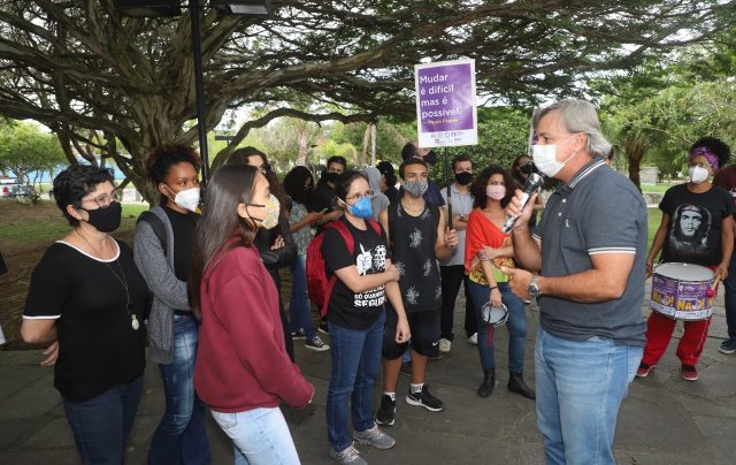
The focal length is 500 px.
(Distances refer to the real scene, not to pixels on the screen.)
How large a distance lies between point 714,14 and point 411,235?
4697 millimetres

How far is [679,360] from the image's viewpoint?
16.6 feet

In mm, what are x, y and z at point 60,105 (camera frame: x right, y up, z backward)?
(-4903, 2025, -8047)

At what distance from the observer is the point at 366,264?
3221 mm

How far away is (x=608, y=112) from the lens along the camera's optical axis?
977cm

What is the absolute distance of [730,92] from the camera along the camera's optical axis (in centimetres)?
1379

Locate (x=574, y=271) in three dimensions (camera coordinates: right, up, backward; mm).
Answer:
(883, -165, -2160)

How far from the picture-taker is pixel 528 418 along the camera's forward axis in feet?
13.0

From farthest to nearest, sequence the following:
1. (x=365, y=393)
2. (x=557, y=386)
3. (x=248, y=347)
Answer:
(x=365, y=393) → (x=557, y=386) → (x=248, y=347)

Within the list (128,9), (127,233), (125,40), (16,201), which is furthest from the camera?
(16,201)

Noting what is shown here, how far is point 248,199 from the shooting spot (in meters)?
2.05

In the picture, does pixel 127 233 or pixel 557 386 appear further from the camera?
pixel 127 233

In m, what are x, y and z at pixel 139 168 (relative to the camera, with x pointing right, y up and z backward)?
(-3.84, 1.07, -8.49)

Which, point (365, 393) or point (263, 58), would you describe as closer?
point (365, 393)

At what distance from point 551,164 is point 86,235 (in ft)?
7.24

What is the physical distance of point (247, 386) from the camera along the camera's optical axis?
78.0 inches

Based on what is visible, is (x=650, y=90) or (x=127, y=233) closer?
(x=650, y=90)

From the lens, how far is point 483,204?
4410mm

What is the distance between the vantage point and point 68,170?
95.8 inches

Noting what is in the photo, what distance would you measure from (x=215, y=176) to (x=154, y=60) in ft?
30.5

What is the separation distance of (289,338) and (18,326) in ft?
18.5

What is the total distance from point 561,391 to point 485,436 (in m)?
1.63

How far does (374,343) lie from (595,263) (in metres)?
1.72
